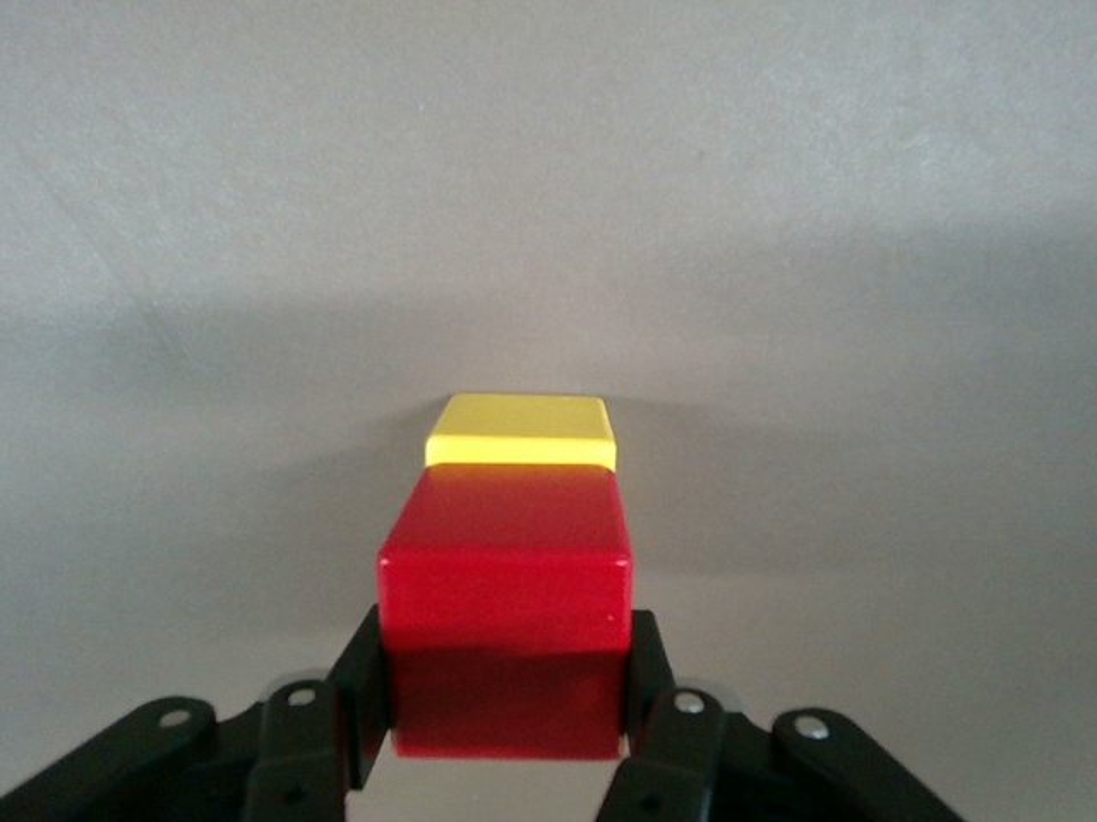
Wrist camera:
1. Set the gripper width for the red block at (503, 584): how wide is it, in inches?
2.0 in
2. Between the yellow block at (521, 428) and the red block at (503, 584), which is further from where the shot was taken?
the yellow block
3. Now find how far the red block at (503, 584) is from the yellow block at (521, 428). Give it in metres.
0.065 m
